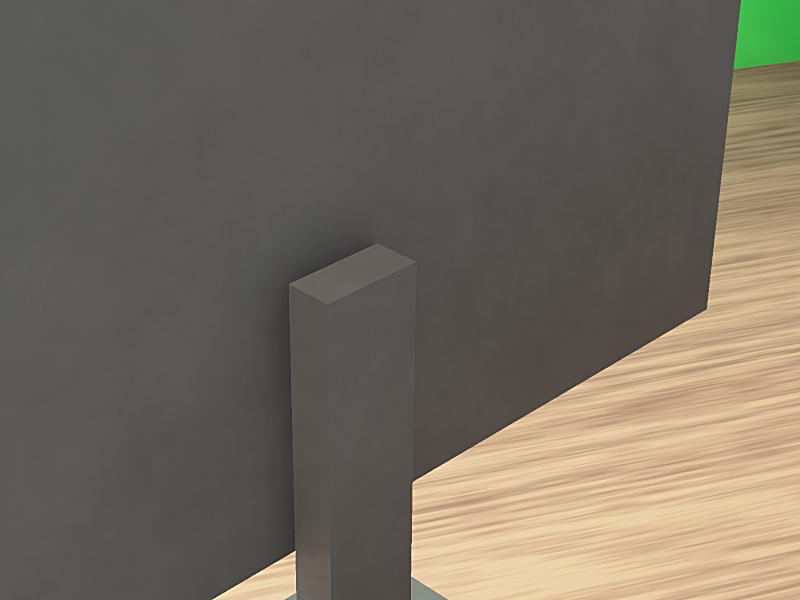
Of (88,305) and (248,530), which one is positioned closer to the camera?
(88,305)

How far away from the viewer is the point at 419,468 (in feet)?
2.990

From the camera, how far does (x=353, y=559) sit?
853mm

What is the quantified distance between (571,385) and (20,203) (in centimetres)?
41.1

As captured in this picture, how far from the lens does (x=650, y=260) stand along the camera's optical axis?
3.282 feet

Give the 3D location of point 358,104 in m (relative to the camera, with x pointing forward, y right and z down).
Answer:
(0.777, -0.018, -0.085)

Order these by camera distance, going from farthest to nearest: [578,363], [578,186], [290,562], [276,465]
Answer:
[290,562] > [578,363] > [578,186] > [276,465]

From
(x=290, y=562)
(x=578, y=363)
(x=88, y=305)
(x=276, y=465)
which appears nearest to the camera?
(x=88, y=305)

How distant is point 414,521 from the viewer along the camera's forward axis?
109.8 cm

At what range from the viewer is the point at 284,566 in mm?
1058

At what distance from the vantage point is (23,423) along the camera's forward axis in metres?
0.704

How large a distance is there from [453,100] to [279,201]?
4.30 inches

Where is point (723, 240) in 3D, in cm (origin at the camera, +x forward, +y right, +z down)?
(142.2, 25.9, -4.8)

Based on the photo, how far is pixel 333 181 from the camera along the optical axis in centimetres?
78.4

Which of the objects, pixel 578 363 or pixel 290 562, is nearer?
pixel 578 363

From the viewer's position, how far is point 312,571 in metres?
0.854

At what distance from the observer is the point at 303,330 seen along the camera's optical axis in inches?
31.08

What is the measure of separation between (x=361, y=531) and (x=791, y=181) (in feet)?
2.571

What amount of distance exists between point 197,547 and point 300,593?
0.267 feet

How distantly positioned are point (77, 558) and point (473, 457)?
0.444m

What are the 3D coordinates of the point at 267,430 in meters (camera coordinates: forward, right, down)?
(0.813, -0.061, 0.060)

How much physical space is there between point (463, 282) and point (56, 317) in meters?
0.249
